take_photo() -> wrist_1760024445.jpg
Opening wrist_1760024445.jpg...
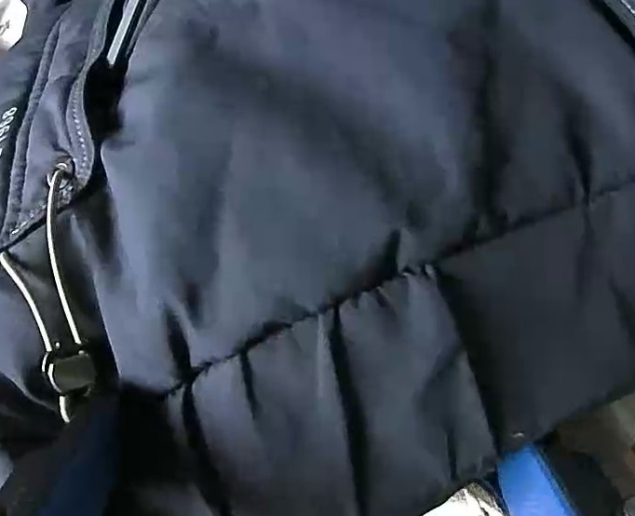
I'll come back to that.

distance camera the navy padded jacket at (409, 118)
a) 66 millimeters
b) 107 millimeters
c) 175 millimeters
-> b
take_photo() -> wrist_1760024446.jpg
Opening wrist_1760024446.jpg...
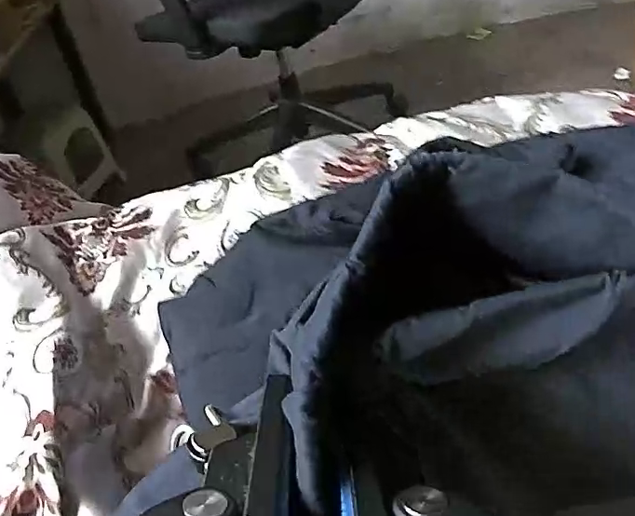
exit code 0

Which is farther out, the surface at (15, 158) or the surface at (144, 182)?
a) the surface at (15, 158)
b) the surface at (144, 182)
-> b
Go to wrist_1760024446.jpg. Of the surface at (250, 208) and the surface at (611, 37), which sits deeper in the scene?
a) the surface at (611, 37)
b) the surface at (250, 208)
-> a
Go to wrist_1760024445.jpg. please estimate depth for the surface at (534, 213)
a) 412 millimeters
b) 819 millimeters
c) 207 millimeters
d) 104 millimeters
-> d
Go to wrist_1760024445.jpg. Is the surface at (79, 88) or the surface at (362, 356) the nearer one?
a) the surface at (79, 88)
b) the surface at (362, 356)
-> b
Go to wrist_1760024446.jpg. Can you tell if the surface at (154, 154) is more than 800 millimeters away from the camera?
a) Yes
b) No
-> a
